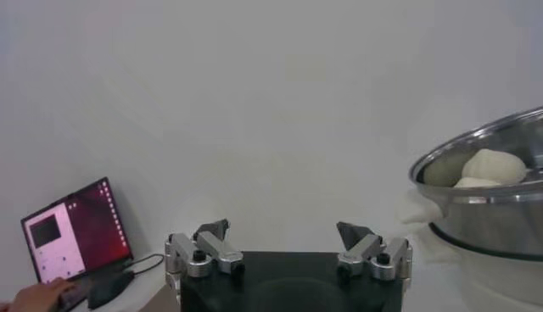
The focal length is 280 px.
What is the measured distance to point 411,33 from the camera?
0.64 meters

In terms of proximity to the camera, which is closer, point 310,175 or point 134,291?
point 134,291

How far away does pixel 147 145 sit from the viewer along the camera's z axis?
0.79 m

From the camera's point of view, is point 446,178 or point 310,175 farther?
point 310,175

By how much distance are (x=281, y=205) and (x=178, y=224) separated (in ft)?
0.99

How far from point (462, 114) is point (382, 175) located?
0.22m

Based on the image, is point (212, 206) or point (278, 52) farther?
point (212, 206)

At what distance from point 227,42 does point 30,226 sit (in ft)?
2.70

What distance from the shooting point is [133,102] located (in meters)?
0.79

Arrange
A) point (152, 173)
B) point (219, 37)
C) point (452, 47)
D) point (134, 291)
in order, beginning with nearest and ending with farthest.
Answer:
point (134, 291) → point (452, 47) → point (219, 37) → point (152, 173)

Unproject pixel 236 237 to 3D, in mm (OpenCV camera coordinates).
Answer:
(-96, 210, 761)

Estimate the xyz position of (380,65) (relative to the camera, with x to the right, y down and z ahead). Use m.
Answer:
(0.257, -0.224, 0.657)

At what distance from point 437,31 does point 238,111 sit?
49.9cm

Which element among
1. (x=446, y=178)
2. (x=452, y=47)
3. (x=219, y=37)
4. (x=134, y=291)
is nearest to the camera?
(x=446, y=178)

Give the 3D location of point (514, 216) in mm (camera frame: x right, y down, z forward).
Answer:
(217, 50, 248)

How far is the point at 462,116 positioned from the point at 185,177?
0.71 m

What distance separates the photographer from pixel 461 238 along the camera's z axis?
308 mm

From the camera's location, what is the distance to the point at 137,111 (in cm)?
78.6

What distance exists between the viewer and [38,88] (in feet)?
2.77

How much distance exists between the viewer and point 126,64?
781mm

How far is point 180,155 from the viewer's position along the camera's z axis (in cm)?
77.2

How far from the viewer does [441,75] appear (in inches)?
24.98

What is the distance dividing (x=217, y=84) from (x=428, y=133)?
532 mm
